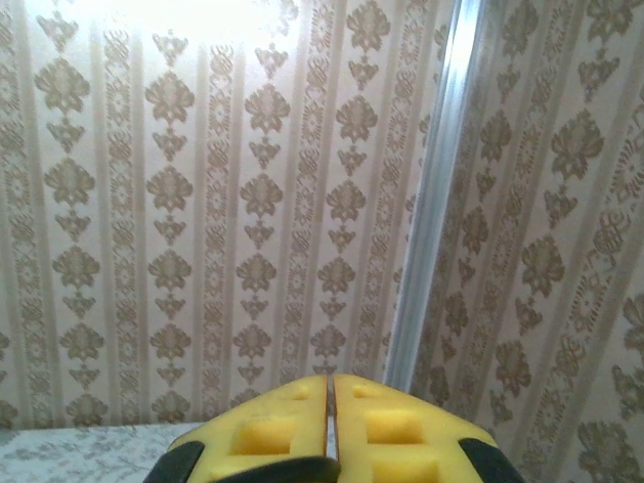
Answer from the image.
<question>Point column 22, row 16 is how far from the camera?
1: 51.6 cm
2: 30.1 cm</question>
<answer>1</answer>
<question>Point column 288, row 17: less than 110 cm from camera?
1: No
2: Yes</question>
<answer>2</answer>
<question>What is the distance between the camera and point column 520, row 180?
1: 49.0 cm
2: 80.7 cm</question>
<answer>1</answer>
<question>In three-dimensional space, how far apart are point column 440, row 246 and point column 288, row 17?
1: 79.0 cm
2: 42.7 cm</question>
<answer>2</answer>
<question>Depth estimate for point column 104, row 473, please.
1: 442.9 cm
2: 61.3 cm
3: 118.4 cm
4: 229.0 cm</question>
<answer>2</answer>
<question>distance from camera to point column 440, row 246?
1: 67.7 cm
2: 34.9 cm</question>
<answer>1</answer>
